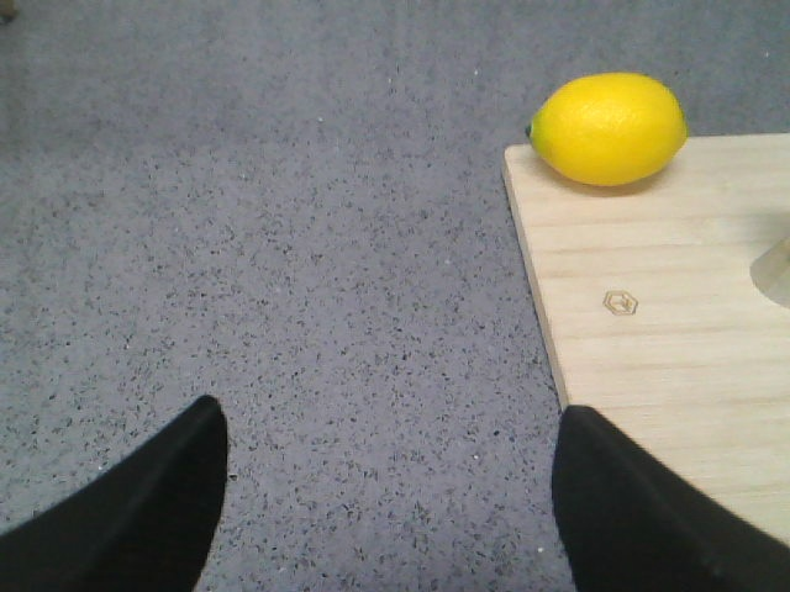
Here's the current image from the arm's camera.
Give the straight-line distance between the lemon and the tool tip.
27.4 centimetres
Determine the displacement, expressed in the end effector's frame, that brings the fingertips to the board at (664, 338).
right 13.8 centimetres, down 6.8 centimetres, forward 17.7 centimetres
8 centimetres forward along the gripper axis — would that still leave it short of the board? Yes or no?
yes
